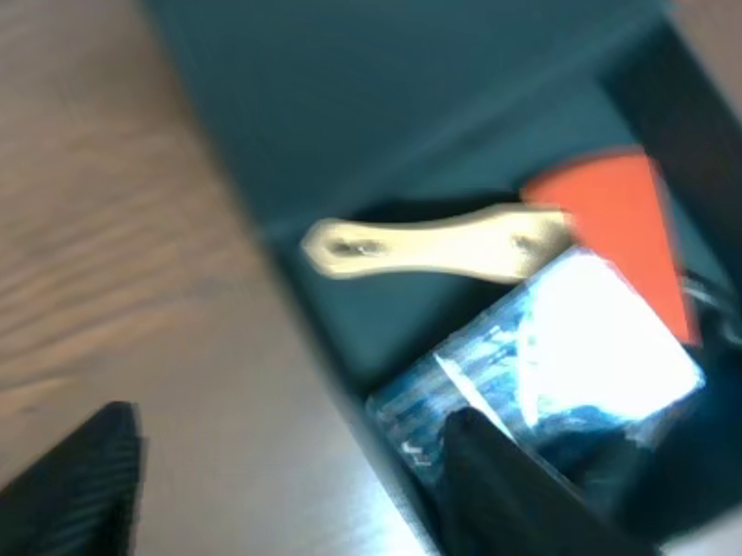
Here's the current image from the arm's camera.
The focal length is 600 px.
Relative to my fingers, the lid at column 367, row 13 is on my right.
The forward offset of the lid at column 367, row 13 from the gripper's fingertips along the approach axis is 23 cm.
